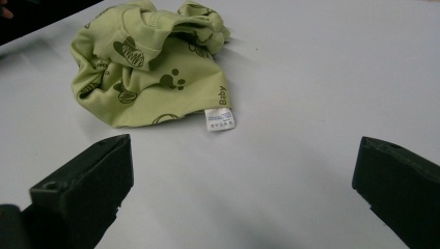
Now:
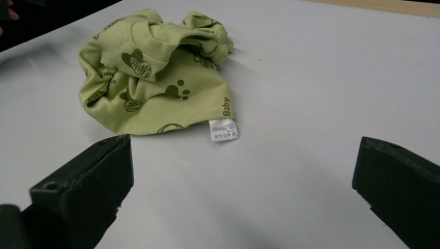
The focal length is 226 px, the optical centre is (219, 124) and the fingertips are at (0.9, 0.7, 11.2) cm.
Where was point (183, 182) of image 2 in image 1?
[178, 173]
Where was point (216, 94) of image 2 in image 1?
[212, 83]
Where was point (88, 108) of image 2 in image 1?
[81, 99]
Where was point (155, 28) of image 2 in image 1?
[147, 15]
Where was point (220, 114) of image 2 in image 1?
[216, 103]
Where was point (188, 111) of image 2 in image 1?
[183, 101]
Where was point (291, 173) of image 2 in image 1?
[289, 165]
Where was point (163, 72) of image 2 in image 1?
[157, 61]
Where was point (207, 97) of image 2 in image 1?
[203, 87]
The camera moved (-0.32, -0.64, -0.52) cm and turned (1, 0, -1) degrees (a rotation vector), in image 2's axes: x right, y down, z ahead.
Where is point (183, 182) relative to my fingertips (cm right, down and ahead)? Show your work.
In image 1: (178, 173)
Lens distortion: small
Corrected for the turn = (178, 173) rotated by (-1, 0, 1) degrees = (177, 176)
Parallax in x = 177 - 183 = -6 px, too small to triangulate
Depth by eye ≈ 18.8 cm
Right of the camera = (x - centre x) * depth / focal length = (183 - 219) * 18.8 / 226 = -3.0 cm
Down from the camera = (y - centre y) * depth / focal length = (182 - 124) * 18.8 / 226 = 4.8 cm
Offset = (right, down, depth) - fingertips = (-3.0, 4.8, 18.8) - (0.9, 0.7, 11.2) = (-3.9, 4.1, 7.6) cm
Would closing now pinch that exact spot? no
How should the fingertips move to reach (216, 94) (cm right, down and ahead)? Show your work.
In image 1: (212, 83)
Lens distortion: small
Corrected for the turn = (212, 83) rotated by (-1, 0, 1) degrees = (213, 87)
Parallax in y = 87 - 94 = -7 px, too small to triangulate
Depth by eye ≈ 22.3 cm
Right of the camera = (x - centre x) * depth / focal length = (216 - 219) * 22.3 / 226 = -0.3 cm
Down from the camera = (y - centre y) * depth / focal length = (94 - 124) * 22.3 / 226 = -3.0 cm
Offset = (right, down, depth) - fingertips = (-0.3, -3.0, 22.3) - (0.9, 0.7, 11.2) = (-1.2, -3.7, 11.1) cm
Would closing now pinch that exact spot? no
